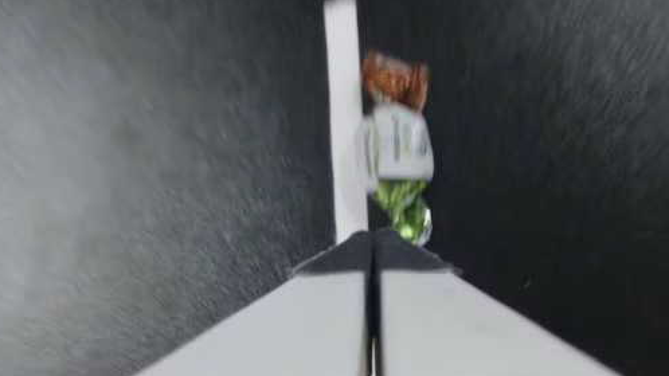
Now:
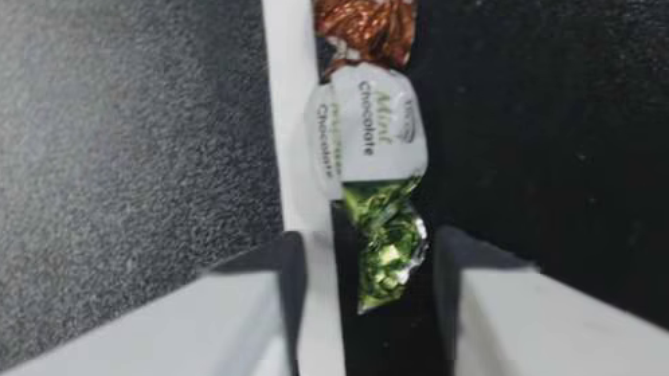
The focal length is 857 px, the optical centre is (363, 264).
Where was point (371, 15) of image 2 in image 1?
[399, 77]
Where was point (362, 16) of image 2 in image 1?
[393, 77]
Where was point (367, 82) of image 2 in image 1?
[396, 116]
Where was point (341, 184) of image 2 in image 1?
[377, 179]
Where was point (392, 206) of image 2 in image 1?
[412, 196]
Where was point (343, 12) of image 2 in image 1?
[381, 74]
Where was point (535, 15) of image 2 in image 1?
[506, 82]
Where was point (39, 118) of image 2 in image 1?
[173, 139]
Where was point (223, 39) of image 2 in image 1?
[301, 91]
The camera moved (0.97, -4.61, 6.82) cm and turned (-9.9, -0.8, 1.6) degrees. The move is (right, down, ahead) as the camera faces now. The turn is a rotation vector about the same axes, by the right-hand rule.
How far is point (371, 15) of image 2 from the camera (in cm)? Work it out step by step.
In image 1: (399, 77)
Lens distortion: small
With the camera's turn undone = (399, 77) rotated by (9.9, 0.8, -1.6) degrees = (406, -87)
Disparity in y = -87 - 15 = -102 px
Pixels from centre = -87 - 264 = -351 px
Depth = (focal length * move down - pixels from centre * move ahead) / disparity = (857 * (-4.61) - (-351) * 6.82) / (-102) = (-3950.77 - (-2393.82)) / (-102) = -1556.95 / (-102) = 15.3 cm
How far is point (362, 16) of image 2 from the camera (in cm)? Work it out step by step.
In image 1: (393, 77)
Lens distortion: small
With the camera's turn undone = (393, 77) rotated by (9.9, 0.8, -1.6) degrees = (399, -87)
Disparity in y = -87 - 16 = -103 px
Pixels from centre = -87 - 264 = -351 px
Depth = (focal length * move down - pixels from centre * move ahead) / disparity = (857 * (-4.61) - (-351) * 6.82) / (-103) = (-3950.77 - (-2393.82)) / (-103) = -1556.95 / (-103) = 15.1 cm
